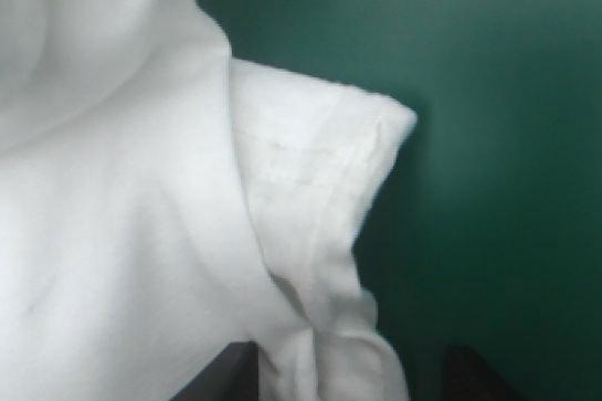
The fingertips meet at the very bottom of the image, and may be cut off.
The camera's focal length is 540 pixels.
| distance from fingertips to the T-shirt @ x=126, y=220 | 6 centimeters |
